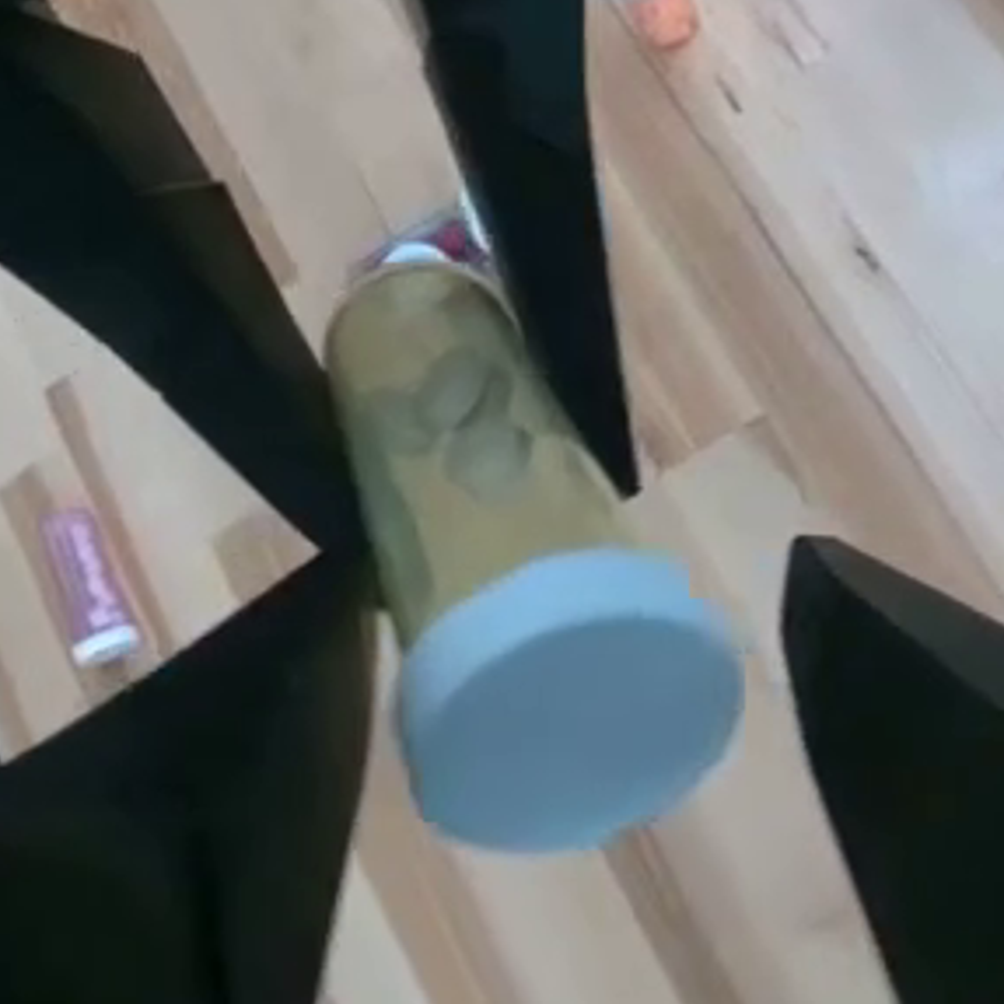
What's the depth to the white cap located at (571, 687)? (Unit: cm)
The white cap located at (571, 687) sits about 8.8 cm away.
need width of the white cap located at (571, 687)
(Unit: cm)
Roughly 2.7 cm.
